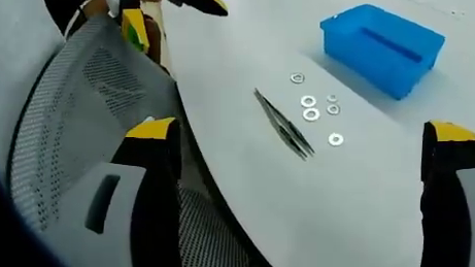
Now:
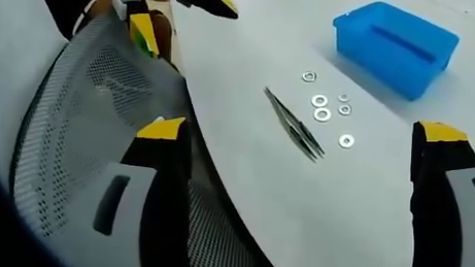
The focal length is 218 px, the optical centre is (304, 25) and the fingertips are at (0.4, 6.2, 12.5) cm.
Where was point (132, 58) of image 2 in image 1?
[125, 59]
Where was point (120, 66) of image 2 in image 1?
[113, 68]
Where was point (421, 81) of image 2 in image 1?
[408, 81]
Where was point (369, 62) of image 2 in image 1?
[356, 63]
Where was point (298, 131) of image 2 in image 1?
[288, 130]
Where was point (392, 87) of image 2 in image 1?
[379, 87]
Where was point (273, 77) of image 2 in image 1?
[262, 79]
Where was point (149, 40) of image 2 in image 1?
[141, 34]
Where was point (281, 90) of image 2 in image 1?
[270, 91]
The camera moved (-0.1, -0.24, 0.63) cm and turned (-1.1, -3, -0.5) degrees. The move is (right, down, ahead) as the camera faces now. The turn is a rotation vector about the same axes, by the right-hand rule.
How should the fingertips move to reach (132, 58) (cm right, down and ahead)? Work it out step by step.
Match in image 1: (125, 59)
Lens distortion: too large to triangulate
Depth: about 22.2 cm
Right of the camera: about -22.9 cm
Down from the camera: about 4.3 cm
From the fingertips = (right, down, depth) - fingertips = (-22.9, 4.3, 22.2) - (0.4, 6.2, 12.5) = (-23.3, -1.9, 9.7) cm
Is that point where the fingertips would close? no
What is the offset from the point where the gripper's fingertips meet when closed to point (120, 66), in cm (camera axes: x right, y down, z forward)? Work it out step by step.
Match in image 1: (113, 68)
Lens distortion: too large to triangulate
Depth: about 19.4 cm
Right of the camera: about -22.8 cm
Down from the camera: about 5.0 cm
From the fingertips = (right, down, depth) - fingertips = (-22.8, 5.0, 19.4) - (0.4, 6.2, 12.5) = (-23.2, -1.2, 6.9) cm
Is that point where the fingertips would close? no
